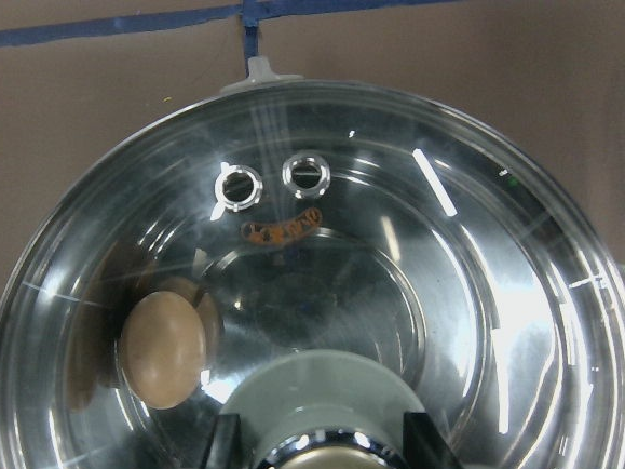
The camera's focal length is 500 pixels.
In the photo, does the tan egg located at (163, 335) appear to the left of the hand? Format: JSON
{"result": true}
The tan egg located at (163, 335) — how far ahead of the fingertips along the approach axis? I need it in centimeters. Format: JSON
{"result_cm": 8.4}
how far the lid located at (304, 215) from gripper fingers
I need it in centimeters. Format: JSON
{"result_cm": 12.1}
